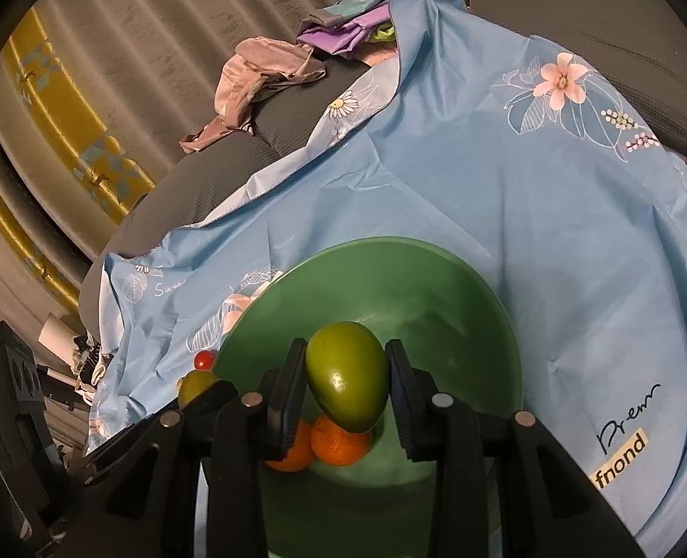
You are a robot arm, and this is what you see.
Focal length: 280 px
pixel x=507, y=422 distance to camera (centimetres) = 6.6
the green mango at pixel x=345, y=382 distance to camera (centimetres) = 9.3
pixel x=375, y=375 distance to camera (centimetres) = 9.6
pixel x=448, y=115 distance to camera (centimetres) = 41.6
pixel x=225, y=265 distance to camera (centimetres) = 47.6
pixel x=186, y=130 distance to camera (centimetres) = 78.7
